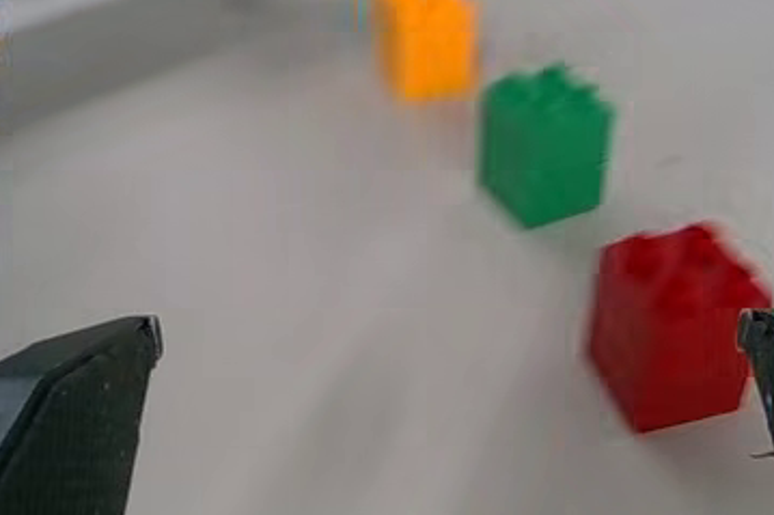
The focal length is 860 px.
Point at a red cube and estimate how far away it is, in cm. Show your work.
Position in the image: (673, 294)
Endpoints: (657, 234), (701, 419)
Size in pixels = √((701 - 657)² + (419 - 234)²) = 190 px
Real size ≈ 4.7 cm
Depth = focal length · real size / size in pixels = 860 · 4.7 / 190 = 21.3 cm
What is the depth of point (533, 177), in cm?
26.4
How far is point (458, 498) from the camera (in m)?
0.197
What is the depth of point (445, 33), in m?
0.328
